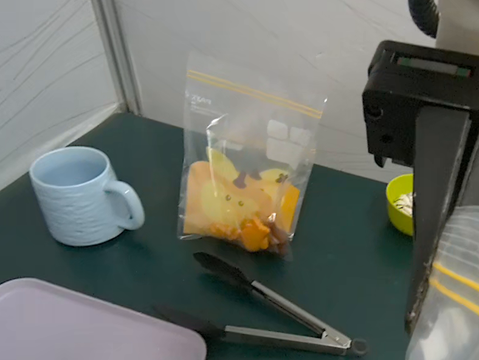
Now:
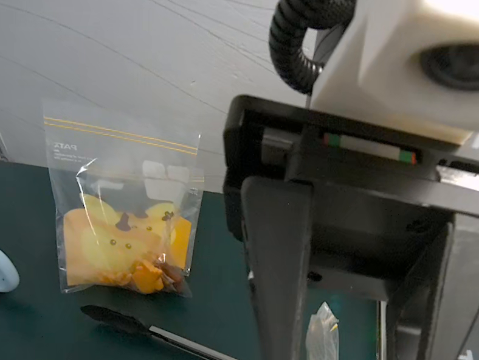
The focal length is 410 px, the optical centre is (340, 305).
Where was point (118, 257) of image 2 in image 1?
[230, 213]
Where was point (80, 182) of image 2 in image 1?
[209, 135]
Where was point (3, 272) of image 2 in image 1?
[132, 211]
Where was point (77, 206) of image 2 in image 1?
[203, 158]
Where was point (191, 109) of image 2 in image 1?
[313, 81]
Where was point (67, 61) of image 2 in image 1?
[209, 27]
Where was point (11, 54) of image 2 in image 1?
[161, 17]
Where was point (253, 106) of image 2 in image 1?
moved
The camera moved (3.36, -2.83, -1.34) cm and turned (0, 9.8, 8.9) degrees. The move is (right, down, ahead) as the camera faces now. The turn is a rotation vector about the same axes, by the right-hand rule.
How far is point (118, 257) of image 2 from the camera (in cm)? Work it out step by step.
Same point in image 1: (230, 213)
Lens distortion: small, but non-square pixels can throw off triangulation
Depth by eye: about 55.0 cm
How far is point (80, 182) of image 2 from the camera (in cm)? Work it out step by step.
Same point in image 1: (209, 135)
Lens distortion: small, but non-square pixels can throw off triangulation
Depth by eye: about 51.2 cm
